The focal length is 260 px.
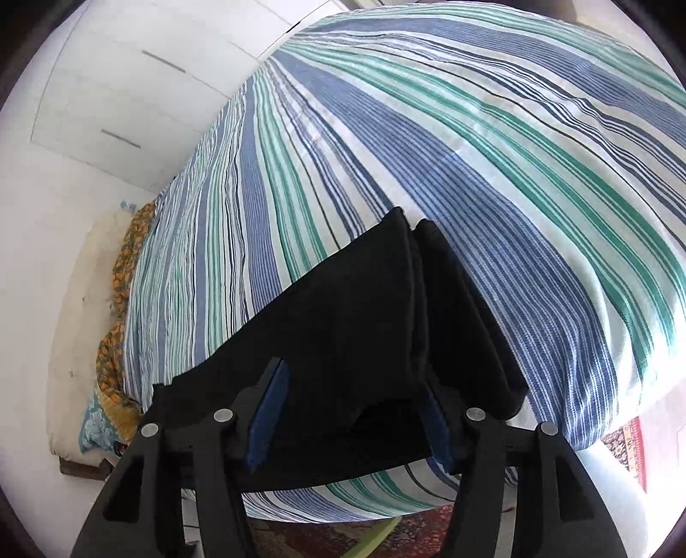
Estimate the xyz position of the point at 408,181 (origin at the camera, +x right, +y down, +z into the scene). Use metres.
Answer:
(0.050, -0.092, 0.197)

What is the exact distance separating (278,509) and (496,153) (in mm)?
358

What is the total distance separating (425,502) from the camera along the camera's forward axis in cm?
11.8

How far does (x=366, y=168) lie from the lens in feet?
0.774

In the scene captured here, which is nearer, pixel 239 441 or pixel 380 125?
pixel 239 441

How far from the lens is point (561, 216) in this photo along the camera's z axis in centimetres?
10.9

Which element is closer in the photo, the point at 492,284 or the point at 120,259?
the point at 492,284

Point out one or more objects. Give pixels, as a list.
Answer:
- red patterned rug [630,442]

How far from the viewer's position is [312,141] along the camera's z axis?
319 millimetres

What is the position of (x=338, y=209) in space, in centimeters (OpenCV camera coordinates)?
(-0.7, -8.1, 24.3)

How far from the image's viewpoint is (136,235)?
1183 millimetres

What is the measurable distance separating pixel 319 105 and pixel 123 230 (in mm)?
1815

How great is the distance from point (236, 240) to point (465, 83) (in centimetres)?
38.8

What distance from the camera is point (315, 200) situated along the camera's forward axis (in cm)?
27.1

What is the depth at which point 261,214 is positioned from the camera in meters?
0.352

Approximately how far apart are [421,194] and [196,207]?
0.703m

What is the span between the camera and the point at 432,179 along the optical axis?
0.595 ft

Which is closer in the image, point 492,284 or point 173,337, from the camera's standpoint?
point 492,284
